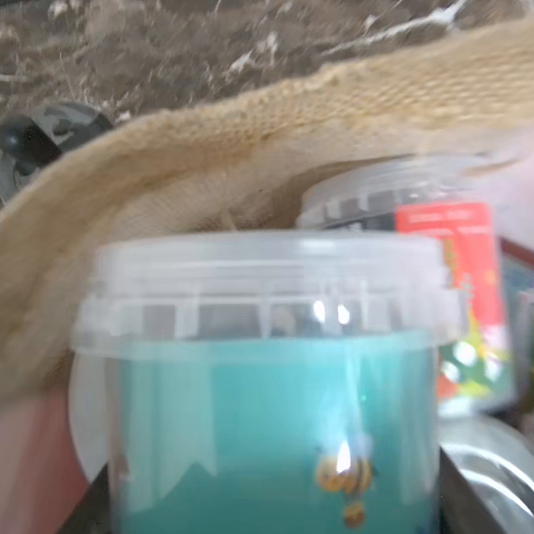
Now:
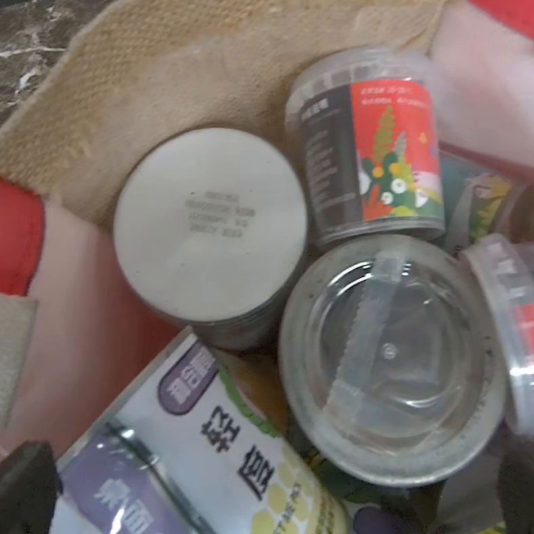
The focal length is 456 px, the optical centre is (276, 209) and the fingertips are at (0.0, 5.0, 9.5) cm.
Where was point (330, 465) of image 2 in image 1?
out of view
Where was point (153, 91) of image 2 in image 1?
[119, 228]
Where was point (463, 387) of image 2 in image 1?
out of view
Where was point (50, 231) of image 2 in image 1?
out of view
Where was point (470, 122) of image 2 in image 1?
[529, 224]
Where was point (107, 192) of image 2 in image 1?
[55, 356]
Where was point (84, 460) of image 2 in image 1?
out of view
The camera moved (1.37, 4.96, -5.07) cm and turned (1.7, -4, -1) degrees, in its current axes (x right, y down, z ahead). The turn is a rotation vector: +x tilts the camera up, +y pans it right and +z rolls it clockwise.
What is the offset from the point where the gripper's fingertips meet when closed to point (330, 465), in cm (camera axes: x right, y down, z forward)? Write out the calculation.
In image 1: out of view, so can't triangulate
Depth by eye ≈ 16.7 cm
Right of the camera ≈ 2.0 cm
Down from the camera ≈ 8.8 cm
From the fingertips = (right, down, depth) − fingertips = (2.0, 8.8, 16.7) − (0.0, 5.0, 9.5) = (2.0, 3.8, 7.2) cm
Would the fingertips close on that exact spot? no
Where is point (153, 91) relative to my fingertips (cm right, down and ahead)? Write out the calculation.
In image 1: (119, 228)
Lens distortion: small
Without the rotation = (119, 228) rotated by (-1.7, 4, 1) degrees = (153, 239)
Disparity in y = 239 − 91 = 148 px
Pixels from centre = 239 − 209 = 30 px
Depth = (focal length × move down − pixels from centre × move ahead) ÷ disparity = (456 × 4.96 − 30 × (-5.07)) ÷ 148 = (2261.76 − (-152.1)) ÷ 148 = 2413.86 ÷ 148 = 16.3 cm
Right of the camera ≈ -4.4 cm
Down from the camera ≈ -4.0 cm
From the fingertips = (right, down, depth) − fingertips = (-4.4, -4.0, 16.3) − (0.0, 5.0, 9.5) = (-4.4, -9.0, 6.8) cm
Would the fingertips close on that exact spot? no
